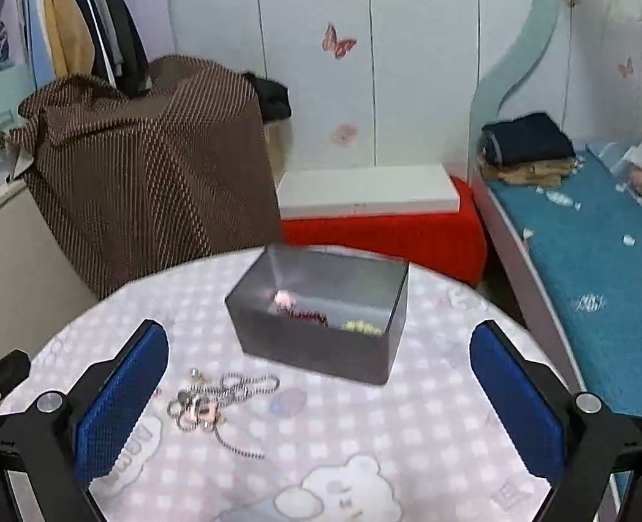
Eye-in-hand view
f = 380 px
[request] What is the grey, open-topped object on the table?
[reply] A rectangular box
[request] Next, the distance between the point located at <380, 230> and the spot at <226, 290>. Round it.
[reply] Between the point located at <380, 230> and the spot at <226, 290>, the distance is 33 in.
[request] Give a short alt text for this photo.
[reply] A robot gripper faces a round table holding an open grey box and a tangle of chain, with a bed and draped cloth behind.
[request] Which of the two, the spot at <117, 492> or the point located at <380, 230>, is further from the camera?
[reply] Comparing how far the spot at <117, 492> and the point located at <380, 230> are from the camera, the farther is the point located at <380, 230>.
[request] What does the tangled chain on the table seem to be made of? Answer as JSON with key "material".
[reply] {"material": "metal"}
[request] Of the spot at <60, 209> and the spot at <130, 143>, which one is farther from the camera?
[reply] Comparing how far the spot at <130, 143> and the spot at <60, 209> are from the camera, the farther is the spot at <60, 209>.
